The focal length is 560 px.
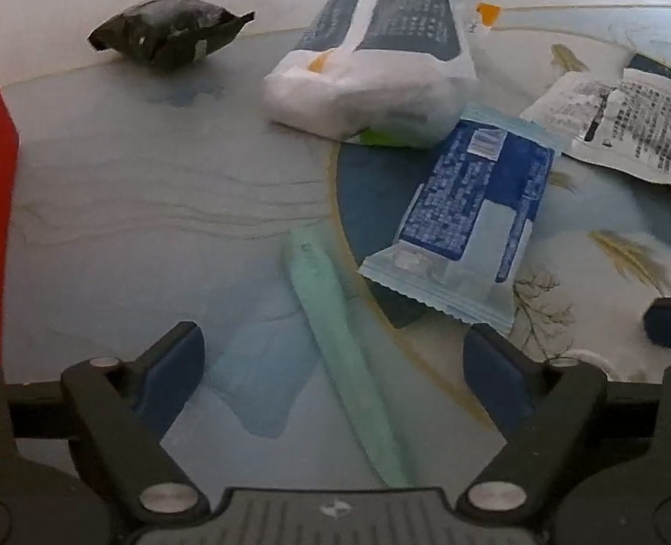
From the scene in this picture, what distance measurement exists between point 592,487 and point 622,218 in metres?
0.171

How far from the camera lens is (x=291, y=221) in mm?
198

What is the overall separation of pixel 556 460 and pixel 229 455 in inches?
4.03

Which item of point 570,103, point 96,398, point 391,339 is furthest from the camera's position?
point 570,103

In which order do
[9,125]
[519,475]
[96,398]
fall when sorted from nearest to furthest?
1. [519,475]
2. [96,398]
3. [9,125]

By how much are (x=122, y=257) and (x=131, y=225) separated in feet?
0.048

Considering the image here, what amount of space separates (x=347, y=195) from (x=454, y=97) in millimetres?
53

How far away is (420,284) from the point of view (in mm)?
170

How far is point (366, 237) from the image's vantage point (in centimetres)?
19.5

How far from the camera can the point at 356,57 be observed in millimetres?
188

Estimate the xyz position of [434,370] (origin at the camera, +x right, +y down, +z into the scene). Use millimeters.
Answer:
(30, 30, 166)

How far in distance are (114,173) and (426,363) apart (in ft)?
0.460

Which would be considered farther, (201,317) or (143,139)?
(143,139)

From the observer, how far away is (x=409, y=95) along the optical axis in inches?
7.37

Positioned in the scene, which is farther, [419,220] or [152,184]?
[152,184]

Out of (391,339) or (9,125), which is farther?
(9,125)

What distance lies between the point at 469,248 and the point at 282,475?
3.55 inches

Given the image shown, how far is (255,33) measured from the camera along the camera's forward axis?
0.270 m

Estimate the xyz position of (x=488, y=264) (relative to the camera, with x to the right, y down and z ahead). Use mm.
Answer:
(48, -2, 174)

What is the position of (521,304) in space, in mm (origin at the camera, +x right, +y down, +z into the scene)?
(62, 12, 179)

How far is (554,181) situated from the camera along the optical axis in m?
0.213

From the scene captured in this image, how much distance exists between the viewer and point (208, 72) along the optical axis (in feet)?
0.818

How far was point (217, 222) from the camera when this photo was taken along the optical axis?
19.7cm
